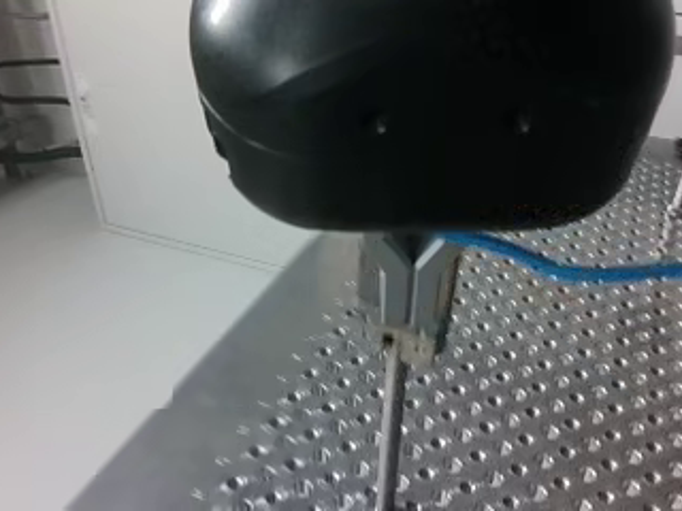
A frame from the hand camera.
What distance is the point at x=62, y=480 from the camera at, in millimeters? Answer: 1133 mm.
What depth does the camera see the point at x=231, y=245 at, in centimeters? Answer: Roughly 165.1 cm from the viewpoint.
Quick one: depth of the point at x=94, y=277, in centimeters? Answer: It's 162.0 cm away.
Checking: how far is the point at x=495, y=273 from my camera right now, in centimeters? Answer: I'd say 44.9 cm.
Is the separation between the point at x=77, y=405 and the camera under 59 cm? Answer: No
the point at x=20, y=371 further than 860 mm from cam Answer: Yes
